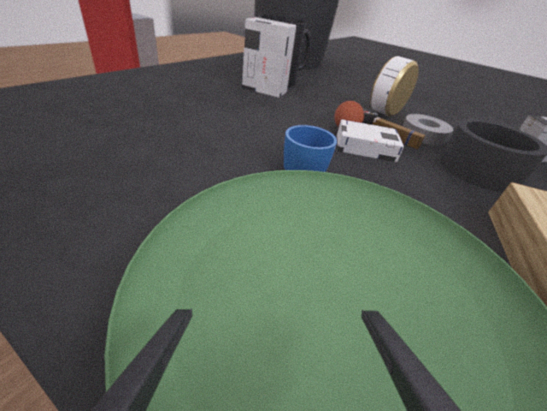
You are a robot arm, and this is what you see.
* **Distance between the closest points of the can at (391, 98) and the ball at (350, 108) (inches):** 2.6
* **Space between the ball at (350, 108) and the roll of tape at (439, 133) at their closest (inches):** 2.9
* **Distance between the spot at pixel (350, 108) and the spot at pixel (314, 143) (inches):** 4.1
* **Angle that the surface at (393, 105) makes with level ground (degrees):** 90
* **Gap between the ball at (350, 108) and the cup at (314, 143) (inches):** 3.6
